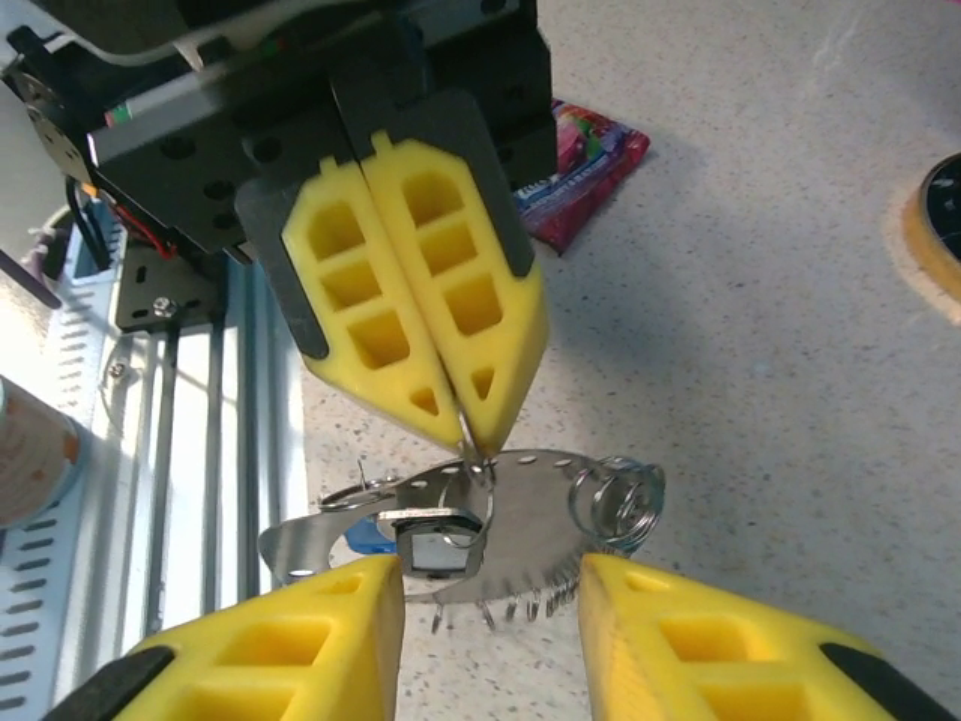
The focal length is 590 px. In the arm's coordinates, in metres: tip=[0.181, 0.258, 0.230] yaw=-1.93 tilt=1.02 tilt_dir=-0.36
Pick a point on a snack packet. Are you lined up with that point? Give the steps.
Snack packet: at (598, 149)
Where the gripper would land, going straight down: (495, 683)
Offset right in the picture ≈ 0.082 m
Offset up in the picture ≈ 0.340 m
Picture right, in the arm's axes = (cos(yaw), sin(yaw)) = (cos(-1.93), sin(-1.93)) = (-0.352, -0.936)
Picture up, in the arm's axes = (-sin(yaw), cos(yaw)) = (0.936, -0.352)
Move = offset right · picture right + offset up · picture up = 0.082 · (-0.352, -0.936) + 0.340 · (0.936, -0.352) = (0.289, -0.196) m
Target = tip + move = (0.181, 0.258) + (0.289, -0.196) = (0.470, 0.062) m
Length of the move = √(0.289² + (-0.196)²) = 0.349 m
Lined up (within 0.02 m)? 0.349 ≥ 0.02, so no
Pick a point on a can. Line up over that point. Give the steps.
Can: at (41, 443)
Where the gripper would land, going straight down: (495, 683)
Offset right in the picture ≈ -0.241 m
Offset up in the picture ≈ 0.112 m
Picture right, in the arm's axes = (cos(yaw), sin(yaw)) = (cos(-1.93), sin(-1.93)) = (-0.352, -0.936)
Picture up, in the arm's axes = (-sin(yaw), cos(yaw)) = (0.936, -0.352)
Move = offset right · picture right + offset up · picture up = -0.241 · (-0.352, -0.936) + 0.112 · (0.936, -0.352) = (0.190, 0.186) m
Target = tip + move = (0.181, 0.258) + (0.190, 0.186) = (0.371, 0.444) m
Length of the move = √(0.190² + 0.186²) = 0.266 m
Lined up before moving (within 0.02 m)? 0.266 ≥ 0.02, so no
